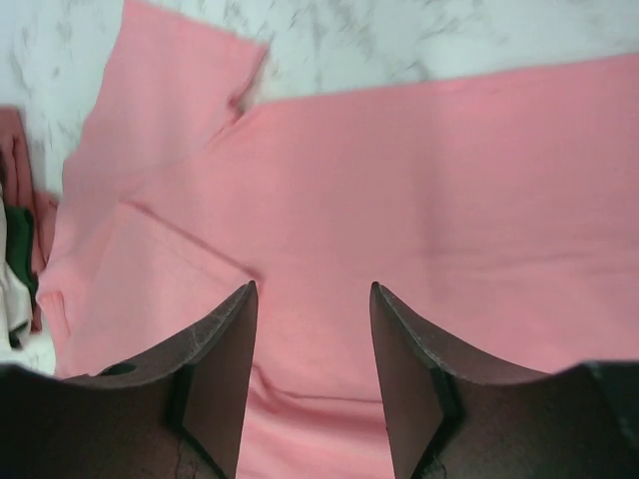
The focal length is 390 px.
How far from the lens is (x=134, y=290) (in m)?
0.359

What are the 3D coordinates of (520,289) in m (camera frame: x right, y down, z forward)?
(0.127, 0.031, 0.242)

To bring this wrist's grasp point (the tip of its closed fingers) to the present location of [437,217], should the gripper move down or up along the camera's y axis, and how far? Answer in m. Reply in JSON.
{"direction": "up", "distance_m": 0.036}

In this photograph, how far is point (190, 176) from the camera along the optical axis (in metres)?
0.339

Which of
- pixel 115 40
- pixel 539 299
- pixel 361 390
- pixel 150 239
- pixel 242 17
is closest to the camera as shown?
pixel 539 299

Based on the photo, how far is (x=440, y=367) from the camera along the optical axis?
0.241ft

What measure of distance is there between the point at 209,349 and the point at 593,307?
0.235 meters

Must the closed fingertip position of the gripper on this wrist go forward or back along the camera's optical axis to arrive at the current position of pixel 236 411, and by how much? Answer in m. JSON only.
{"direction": "back", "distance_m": 0.039}

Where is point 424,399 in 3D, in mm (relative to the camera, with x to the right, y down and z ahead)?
(21, 30, 74)

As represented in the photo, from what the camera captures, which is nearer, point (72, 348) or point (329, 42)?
point (329, 42)

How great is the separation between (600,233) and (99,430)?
0.266 m

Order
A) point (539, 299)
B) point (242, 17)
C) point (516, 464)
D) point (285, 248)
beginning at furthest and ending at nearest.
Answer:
1. point (242, 17)
2. point (285, 248)
3. point (539, 299)
4. point (516, 464)

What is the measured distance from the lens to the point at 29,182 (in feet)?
1.345

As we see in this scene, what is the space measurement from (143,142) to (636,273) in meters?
0.387

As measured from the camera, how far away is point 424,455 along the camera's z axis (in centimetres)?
7.5

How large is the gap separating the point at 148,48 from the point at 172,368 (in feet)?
1.233

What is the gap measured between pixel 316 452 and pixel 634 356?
215 millimetres

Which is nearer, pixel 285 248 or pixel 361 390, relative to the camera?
pixel 361 390

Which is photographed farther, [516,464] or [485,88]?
[485,88]

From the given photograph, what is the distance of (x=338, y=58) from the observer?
29.1 centimetres

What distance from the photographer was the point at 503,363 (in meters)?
0.077

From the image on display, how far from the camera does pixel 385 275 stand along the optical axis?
27.4 cm

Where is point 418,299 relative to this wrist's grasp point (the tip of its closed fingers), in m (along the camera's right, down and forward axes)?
(0.071, 0.020, 0.116)

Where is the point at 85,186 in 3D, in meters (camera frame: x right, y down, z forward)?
(-0.230, -0.054, 0.384)

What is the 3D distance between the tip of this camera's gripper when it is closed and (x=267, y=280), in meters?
0.164

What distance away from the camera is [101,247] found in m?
0.376

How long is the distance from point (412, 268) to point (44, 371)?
39.4 centimetres
